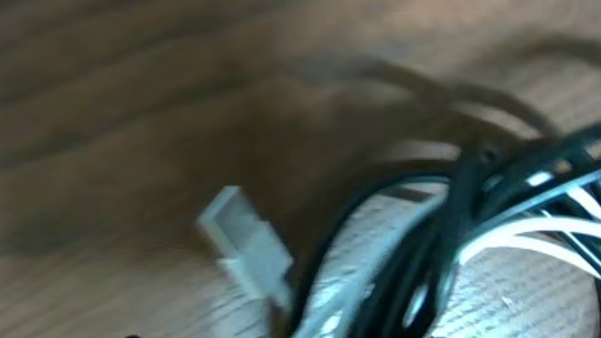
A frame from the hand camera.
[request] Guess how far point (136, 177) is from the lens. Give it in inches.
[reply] About 4.9 inches.
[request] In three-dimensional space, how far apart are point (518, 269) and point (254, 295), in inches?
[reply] That's roughly 2.9 inches.
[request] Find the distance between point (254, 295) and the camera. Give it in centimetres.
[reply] Its depth is about 12.9 centimetres.
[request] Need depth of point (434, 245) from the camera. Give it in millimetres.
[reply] Close to 103 millimetres.
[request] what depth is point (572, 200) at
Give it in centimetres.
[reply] That's 12.3 centimetres.
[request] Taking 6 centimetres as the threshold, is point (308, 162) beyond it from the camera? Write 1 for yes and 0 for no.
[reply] 1
